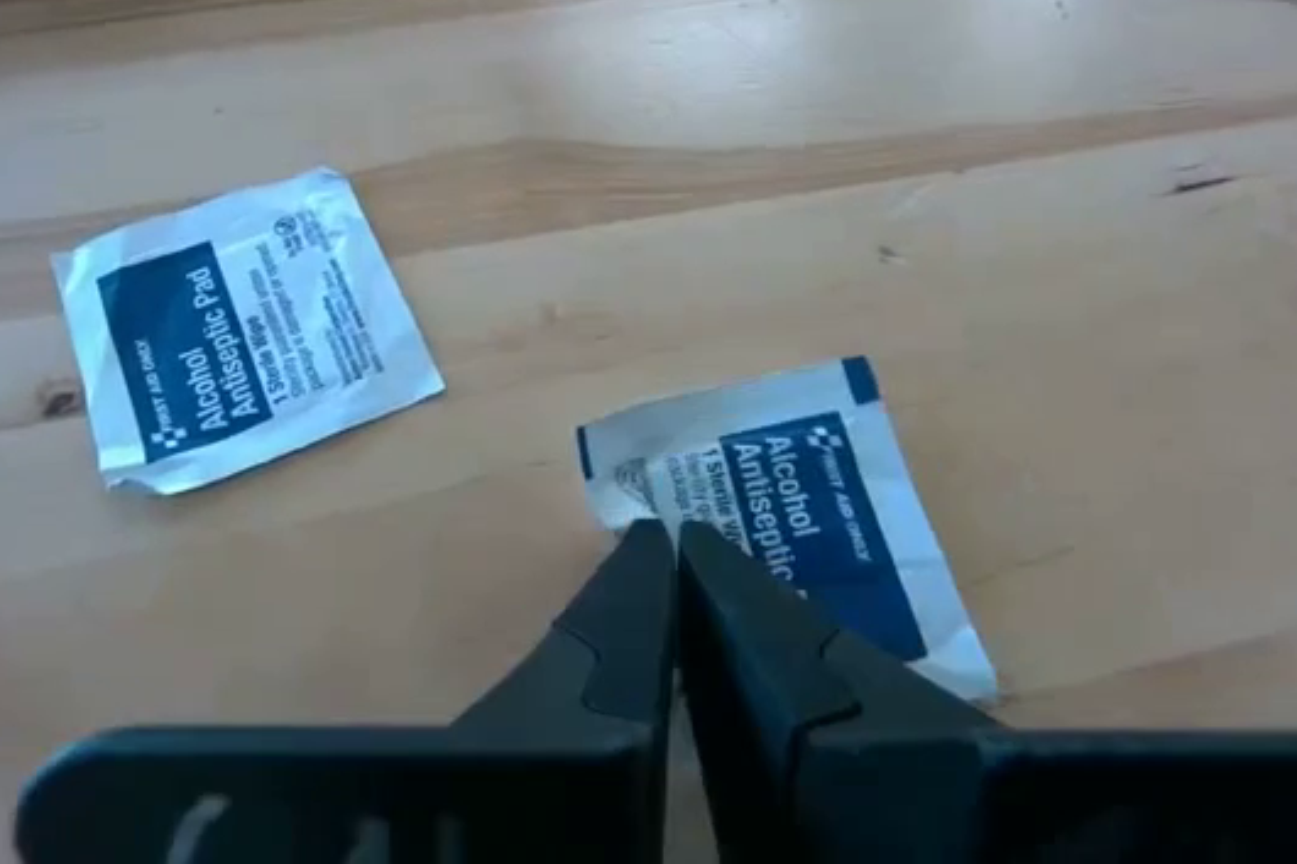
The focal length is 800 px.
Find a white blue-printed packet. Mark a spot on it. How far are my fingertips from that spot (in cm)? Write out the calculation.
Where the fingertips would meet: at (683, 570), depth: about 11.0 cm
White blue-printed packet: at (248, 341), depth: about 12.1 cm
Ahead = object depth - fingertip depth = 12.1 - 11.0 = 1.1 cm
Right of the fingertips: about -6.5 cm
Down from the fingertips: about -3.3 cm
Total distance = sqrt(ahead^2 + right^2 + down^2) = sqrt(1.1^2 + (-6.5)^2 + (-3.3)^2) = 7.4 cm
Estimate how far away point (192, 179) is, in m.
0.133
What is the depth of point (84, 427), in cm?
11.5
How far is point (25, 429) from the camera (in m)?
0.115
